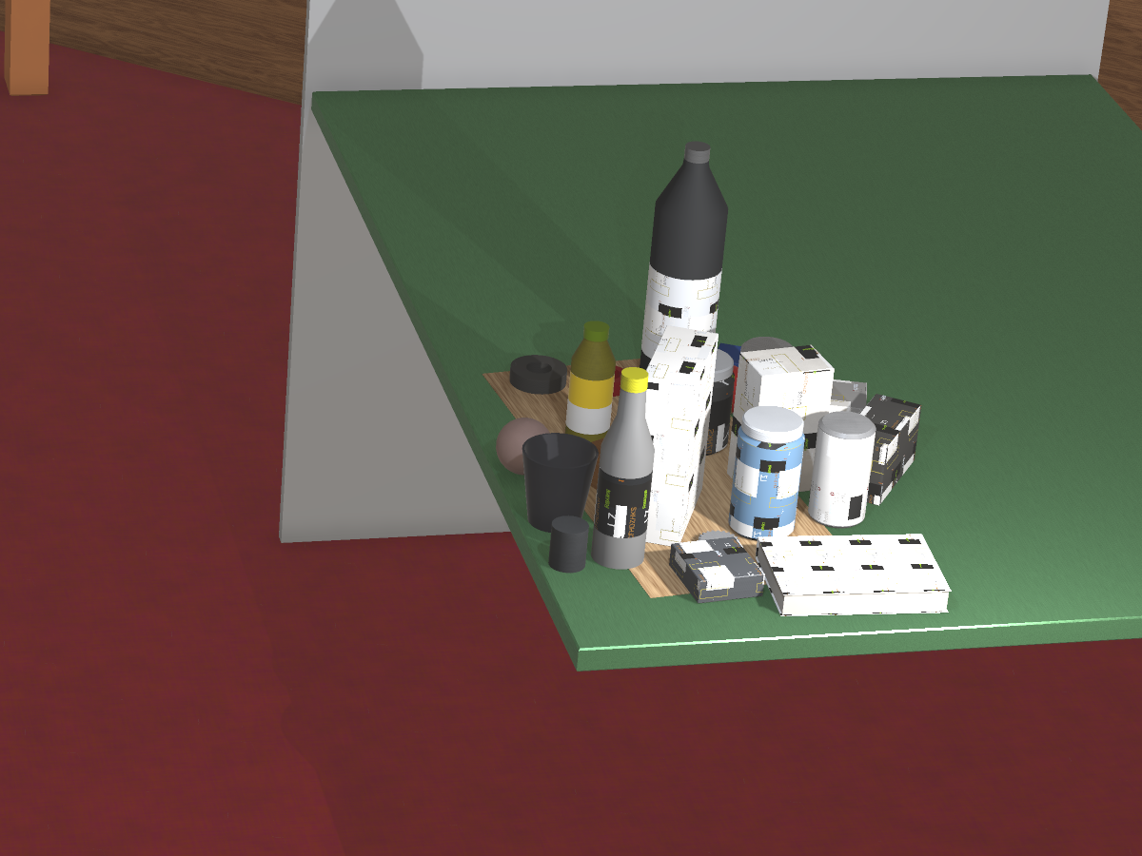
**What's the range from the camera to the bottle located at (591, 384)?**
4.84 metres.

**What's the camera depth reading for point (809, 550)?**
4.63 metres.

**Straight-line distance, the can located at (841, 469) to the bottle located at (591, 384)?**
0.33 metres.

